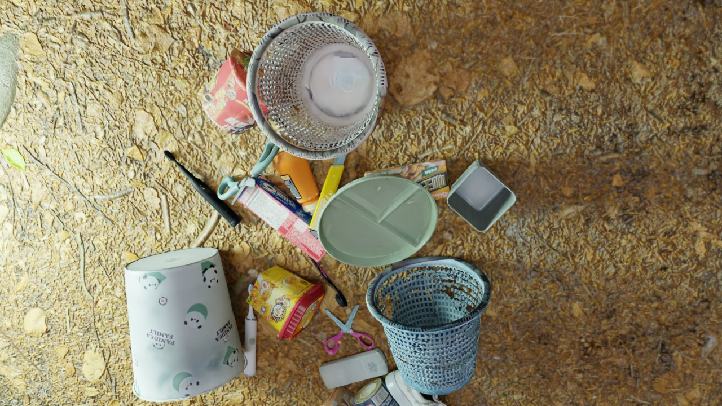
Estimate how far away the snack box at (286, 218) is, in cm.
104.4
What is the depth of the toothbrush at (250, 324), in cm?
114.6
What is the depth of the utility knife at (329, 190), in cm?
100.3
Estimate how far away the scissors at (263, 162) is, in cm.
101.8
